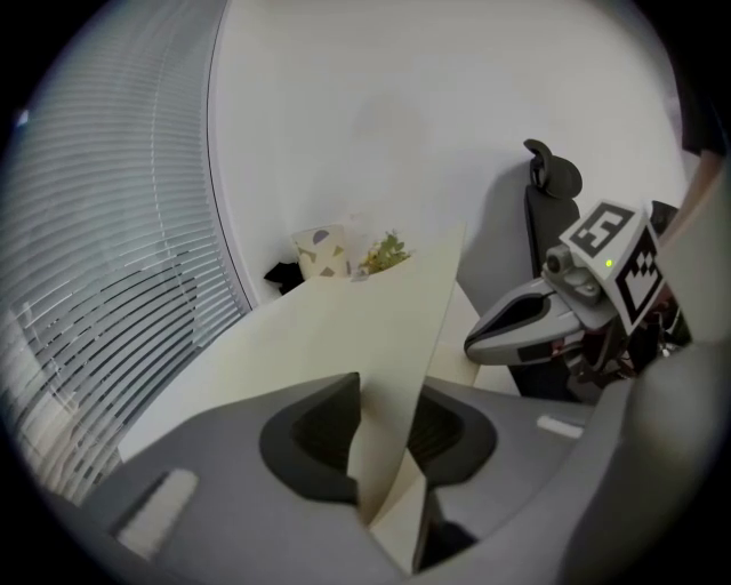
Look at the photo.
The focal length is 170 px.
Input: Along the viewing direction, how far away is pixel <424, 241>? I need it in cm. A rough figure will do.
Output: 58 cm
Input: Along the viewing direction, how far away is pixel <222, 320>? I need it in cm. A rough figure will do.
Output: 39 cm
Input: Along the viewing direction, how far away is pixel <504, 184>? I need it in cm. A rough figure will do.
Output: 43 cm
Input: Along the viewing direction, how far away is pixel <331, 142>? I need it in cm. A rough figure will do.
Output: 47 cm
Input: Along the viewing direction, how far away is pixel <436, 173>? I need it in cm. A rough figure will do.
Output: 47 cm
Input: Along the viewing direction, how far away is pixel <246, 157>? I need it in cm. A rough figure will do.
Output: 39 cm
